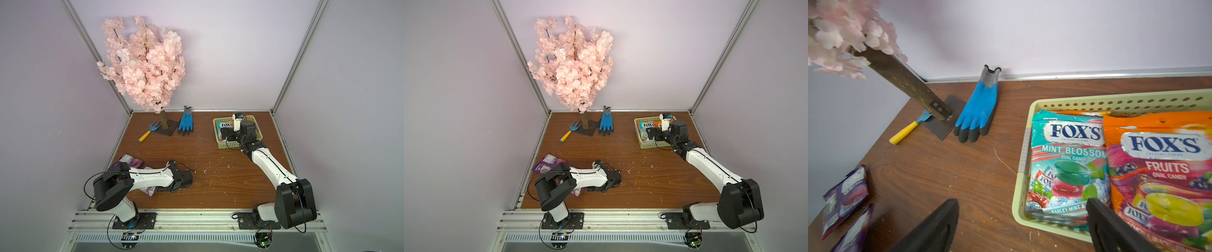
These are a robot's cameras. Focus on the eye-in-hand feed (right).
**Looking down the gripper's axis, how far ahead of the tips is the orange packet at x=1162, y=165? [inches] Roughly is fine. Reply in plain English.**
Only counting the approach direction, the orange packet at x=1162, y=165 is forward of the fingertip plane by 3 inches.

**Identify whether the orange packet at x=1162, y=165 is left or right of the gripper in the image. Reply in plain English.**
In this image, the orange packet at x=1162, y=165 sits on the gripper's right.

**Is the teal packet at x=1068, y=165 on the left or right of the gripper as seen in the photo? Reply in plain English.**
Relative to my fingers, the teal packet at x=1068, y=165 is on my right.

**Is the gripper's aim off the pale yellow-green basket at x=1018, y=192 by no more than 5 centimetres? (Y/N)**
N

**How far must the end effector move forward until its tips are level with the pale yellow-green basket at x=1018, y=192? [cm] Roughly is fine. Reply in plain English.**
The fingertips would draw level with the pale yellow-green basket at x=1018, y=192 after a forward move of 9 centimetres.

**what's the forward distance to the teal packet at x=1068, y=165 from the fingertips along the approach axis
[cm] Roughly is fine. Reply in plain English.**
For the fingertips to be even with the teal packet at x=1068, y=165, the arm must advance 11 centimetres.

